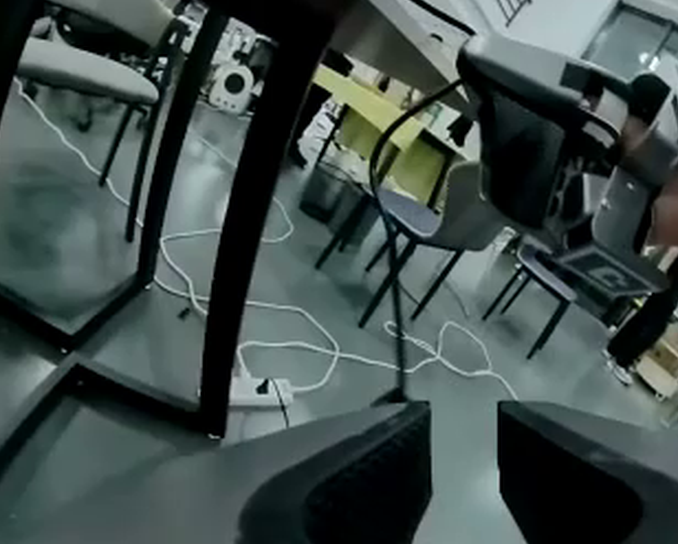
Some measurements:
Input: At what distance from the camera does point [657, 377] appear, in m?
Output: 2.175 metres
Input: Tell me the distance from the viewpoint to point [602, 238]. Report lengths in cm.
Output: 13.5 centimetres
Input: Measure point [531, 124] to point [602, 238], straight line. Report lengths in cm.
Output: 9.2 centimetres
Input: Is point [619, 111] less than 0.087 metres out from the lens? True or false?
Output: False
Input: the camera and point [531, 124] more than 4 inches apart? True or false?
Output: True
